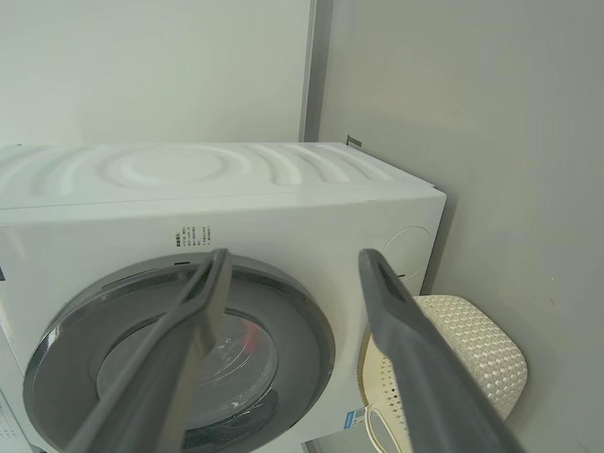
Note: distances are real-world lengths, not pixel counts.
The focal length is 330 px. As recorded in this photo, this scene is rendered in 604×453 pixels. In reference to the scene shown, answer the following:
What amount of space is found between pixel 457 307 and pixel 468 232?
0.117 meters

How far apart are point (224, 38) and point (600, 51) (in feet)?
2.427

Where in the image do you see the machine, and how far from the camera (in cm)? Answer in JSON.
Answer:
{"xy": [122, 215], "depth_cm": 37.0}

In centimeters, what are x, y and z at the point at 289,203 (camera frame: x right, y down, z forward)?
(-1.7, -3.0, 43.6)

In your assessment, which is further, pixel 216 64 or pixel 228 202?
pixel 216 64

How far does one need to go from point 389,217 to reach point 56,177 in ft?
1.555

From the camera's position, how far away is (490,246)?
1.604ft

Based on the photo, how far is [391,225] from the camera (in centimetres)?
49.2

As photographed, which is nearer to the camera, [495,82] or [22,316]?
[22,316]

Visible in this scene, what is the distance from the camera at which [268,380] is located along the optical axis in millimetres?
593

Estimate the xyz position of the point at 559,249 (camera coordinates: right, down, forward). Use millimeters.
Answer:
(300, 27, 394)

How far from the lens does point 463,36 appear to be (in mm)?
522

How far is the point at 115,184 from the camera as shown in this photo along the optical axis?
1.406 feet

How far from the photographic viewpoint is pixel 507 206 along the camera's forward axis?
459 millimetres

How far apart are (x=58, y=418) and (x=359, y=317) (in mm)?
466

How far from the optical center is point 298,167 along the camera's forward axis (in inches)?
21.92

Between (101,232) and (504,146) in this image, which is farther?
(504,146)

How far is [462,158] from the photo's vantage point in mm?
534
